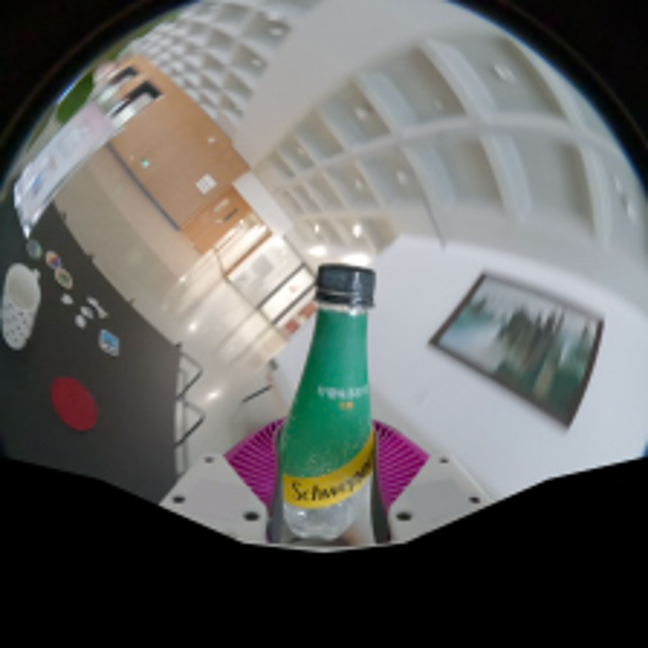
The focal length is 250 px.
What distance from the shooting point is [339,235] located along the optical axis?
6091 millimetres

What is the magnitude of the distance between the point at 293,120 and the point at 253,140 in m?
2.139

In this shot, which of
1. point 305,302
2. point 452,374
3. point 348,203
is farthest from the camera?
point 305,302

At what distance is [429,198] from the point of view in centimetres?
278.2

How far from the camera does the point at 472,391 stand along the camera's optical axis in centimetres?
170.5

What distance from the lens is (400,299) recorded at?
2.982 metres

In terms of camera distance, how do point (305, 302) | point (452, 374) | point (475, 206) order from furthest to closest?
point (305, 302) > point (475, 206) > point (452, 374)

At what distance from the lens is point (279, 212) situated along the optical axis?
24.060 ft

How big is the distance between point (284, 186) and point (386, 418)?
242.78 inches

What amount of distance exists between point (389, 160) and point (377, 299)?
200.8 cm

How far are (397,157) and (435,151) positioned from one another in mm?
585

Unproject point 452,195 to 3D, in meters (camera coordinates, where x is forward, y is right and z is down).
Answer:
(2.641, 1.654, -1.647)

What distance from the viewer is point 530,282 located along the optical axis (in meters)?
1.934

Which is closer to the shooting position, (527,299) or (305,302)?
(527,299)

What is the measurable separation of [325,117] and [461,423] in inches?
154.33

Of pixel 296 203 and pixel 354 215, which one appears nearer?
pixel 354 215

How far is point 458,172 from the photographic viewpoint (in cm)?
226.2

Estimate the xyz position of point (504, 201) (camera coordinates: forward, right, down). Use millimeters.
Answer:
(1882, 1888, -1278)

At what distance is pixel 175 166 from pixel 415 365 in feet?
24.676

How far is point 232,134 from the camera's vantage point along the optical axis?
5.217 m

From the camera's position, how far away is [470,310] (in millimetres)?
2230

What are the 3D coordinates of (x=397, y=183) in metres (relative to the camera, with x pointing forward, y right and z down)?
(3.237, 1.092, -2.073)

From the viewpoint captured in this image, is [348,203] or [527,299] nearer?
[527,299]
